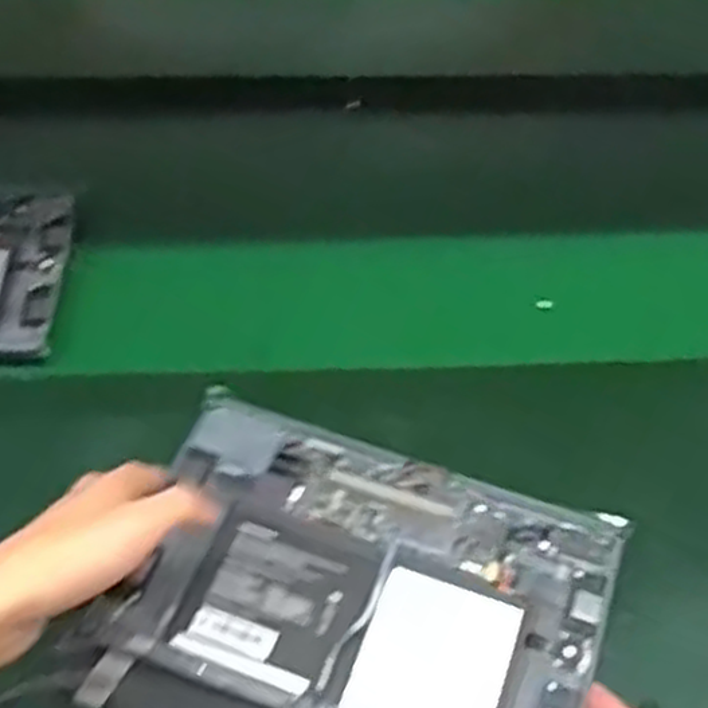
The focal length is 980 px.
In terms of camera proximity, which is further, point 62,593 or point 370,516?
point 370,516

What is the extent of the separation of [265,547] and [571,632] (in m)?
0.171

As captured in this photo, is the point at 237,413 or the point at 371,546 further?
the point at 237,413

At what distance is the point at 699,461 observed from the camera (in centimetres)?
61.0

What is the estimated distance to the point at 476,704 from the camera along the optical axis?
0.483 metres

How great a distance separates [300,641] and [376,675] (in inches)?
1.70

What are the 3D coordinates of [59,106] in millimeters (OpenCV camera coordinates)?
(-260, -217, 875)

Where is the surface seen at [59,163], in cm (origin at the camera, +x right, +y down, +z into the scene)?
(-26.5, -17.1, 89.0)

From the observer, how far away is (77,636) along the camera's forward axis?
1.618 ft

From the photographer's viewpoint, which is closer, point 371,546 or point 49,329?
point 371,546

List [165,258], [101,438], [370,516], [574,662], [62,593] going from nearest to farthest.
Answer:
[62,593] → [574,662] → [370,516] → [101,438] → [165,258]

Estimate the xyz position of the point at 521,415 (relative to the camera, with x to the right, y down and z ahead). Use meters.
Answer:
(0.109, 0.041, 0.637)

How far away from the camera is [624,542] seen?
0.546 m

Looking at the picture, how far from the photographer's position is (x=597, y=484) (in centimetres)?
61.1

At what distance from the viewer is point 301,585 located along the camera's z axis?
522 millimetres

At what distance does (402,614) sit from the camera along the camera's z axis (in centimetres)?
51.1

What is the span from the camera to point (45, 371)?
648mm

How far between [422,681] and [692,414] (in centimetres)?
26.1

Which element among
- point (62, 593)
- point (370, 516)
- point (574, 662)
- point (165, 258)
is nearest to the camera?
point (62, 593)

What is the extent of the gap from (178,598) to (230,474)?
0.082 m

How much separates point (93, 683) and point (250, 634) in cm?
8.2

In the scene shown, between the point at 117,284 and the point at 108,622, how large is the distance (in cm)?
26.3

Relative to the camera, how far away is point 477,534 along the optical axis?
0.548 m
